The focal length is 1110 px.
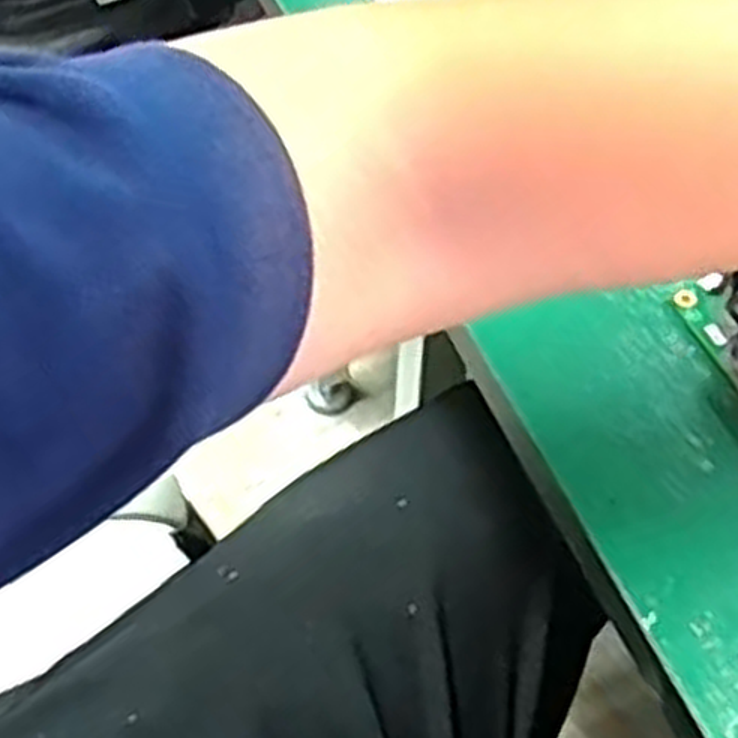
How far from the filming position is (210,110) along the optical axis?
0.731ft

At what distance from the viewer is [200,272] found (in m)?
0.205

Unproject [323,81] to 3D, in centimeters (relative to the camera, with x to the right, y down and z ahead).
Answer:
(-1.0, -6.2, 23.5)

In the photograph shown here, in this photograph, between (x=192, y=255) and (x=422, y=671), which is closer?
(x=192, y=255)

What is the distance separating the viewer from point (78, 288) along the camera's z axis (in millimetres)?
194

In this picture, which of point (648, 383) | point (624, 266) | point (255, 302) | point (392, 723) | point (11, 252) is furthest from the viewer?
point (392, 723)

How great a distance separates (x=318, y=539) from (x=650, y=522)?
0.253 m

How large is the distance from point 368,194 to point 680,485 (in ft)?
0.558

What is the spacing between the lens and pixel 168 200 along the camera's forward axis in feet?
0.660

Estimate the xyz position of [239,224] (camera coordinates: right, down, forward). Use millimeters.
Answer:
(-25, -28, 215)

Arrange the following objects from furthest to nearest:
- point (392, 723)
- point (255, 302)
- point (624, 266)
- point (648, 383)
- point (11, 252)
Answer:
point (392, 723) → point (648, 383) → point (624, 266) → point (255, 302) → point (11, 252)

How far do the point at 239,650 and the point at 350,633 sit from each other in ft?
0.170

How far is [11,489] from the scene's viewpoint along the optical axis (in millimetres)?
211

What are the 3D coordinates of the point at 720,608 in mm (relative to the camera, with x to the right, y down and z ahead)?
(101, 68, 329)

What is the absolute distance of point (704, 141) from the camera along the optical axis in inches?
9.83

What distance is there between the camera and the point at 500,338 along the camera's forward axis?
0.383m

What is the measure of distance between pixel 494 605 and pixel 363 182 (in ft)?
1.224

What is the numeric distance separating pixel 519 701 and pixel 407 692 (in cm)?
7.4

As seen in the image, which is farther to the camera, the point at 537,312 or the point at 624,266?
the point at 537,312

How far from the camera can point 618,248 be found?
0.273m

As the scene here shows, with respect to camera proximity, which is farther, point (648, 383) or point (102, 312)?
point (648, 383)

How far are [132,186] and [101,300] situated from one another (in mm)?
22

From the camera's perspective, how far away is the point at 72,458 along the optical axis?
0.701 feet
